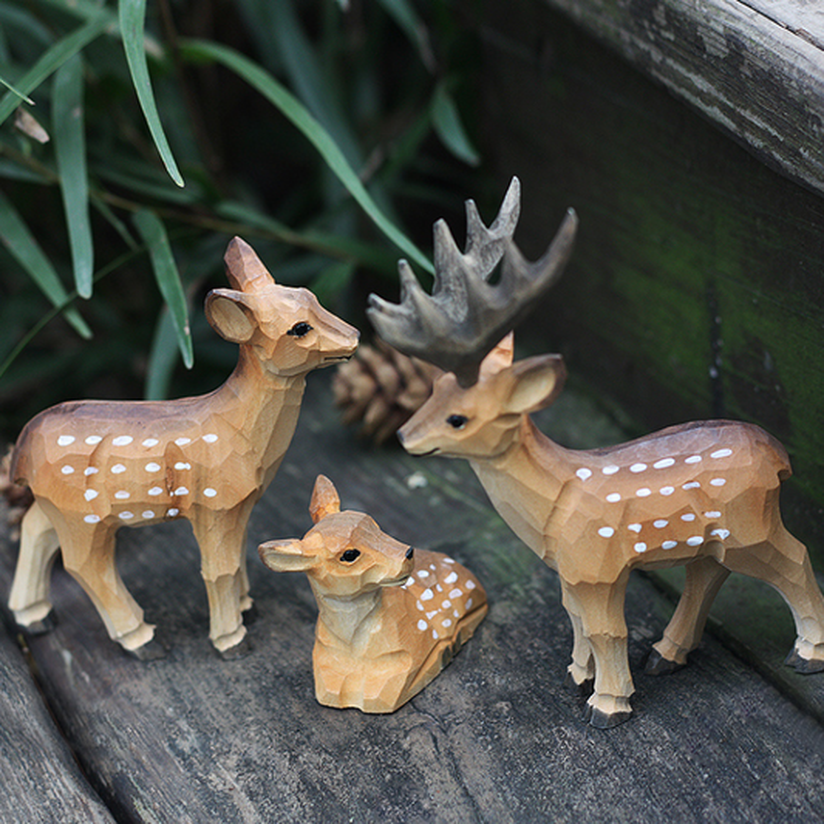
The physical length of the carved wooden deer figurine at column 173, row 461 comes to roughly 110 mm.
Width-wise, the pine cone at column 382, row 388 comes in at 33 mm.
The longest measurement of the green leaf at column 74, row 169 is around 67 mm.
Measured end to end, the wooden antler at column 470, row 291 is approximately 49 mm.
